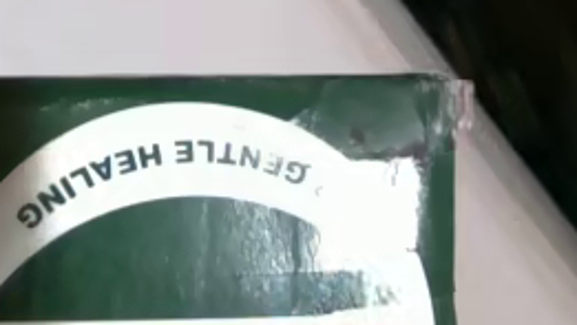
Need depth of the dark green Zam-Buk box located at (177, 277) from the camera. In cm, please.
7.3 cm from the camera.
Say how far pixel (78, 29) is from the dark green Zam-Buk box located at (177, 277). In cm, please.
About 44.9 cm apart.
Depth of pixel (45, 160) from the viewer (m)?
Its depth is about 0.070 m.
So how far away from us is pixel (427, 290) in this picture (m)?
0.081 m.
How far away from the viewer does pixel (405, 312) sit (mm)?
The camera is 80 mm from pixel (405, 312).
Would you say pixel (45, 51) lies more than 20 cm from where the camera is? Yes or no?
yes
